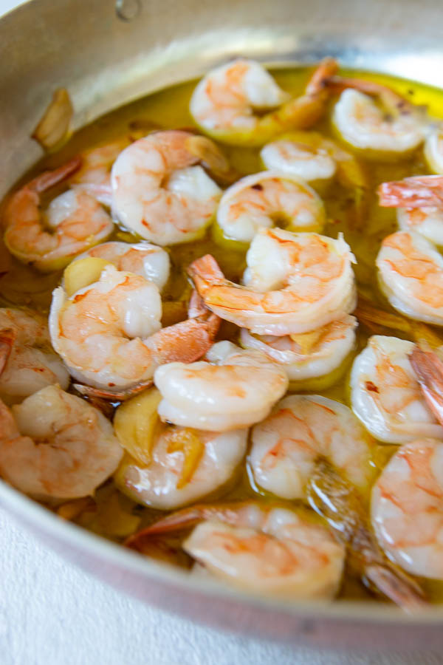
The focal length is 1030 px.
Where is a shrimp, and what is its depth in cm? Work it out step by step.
Pixel: (259, 548)
Opposite edges: (131, 536), (342, 569)
Apparent span = √((342 − 131)² + (569 − 536)²) = 214 px
Physical span ≈ 6.0 cm
Distance = focal length × physical span / apparent span = 1030 × 6.0 / 214 = 28.9 cm
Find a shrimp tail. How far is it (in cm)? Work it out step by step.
Pixel: (358, 536)
Opposite edges: (314, 471), (410, 609)
Apparent span = √((410 − 314)² + (609 − 471)²) = 168 px
Physical span ≈ 5.2 cm
Distance = focal length × physical span / apparent span = 1030 × 5.2 / 168 = 31.9 cm
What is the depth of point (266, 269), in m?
0.363
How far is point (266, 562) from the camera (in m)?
0.278
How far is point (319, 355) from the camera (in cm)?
34.7
